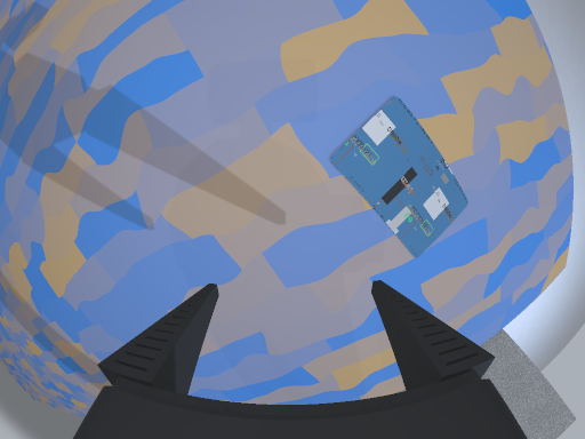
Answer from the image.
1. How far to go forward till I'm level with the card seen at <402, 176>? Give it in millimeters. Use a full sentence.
The forward offset of the card seen at <402, 176> from the gripper's fingertips along the gripper's pointing direction is 27 mm.
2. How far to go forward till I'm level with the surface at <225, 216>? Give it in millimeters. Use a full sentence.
The forward offset of the surface at <225, 216> from the gripper's fingertips along the gripper's pointing direction is 26 mm.
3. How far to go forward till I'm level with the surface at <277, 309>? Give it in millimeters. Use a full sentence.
The forward offset of the surface at <277, 309> from the gripper's fingertips along the gripper's pointing direction is 28 mm.
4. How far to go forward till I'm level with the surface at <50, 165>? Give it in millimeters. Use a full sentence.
The forward offset of the surface at <50, 165> from the gripper's fingertips along the gripper's pointing direction is 23 mm.
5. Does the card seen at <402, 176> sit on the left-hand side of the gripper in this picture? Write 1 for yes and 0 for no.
0
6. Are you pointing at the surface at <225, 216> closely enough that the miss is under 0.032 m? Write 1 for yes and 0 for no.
0
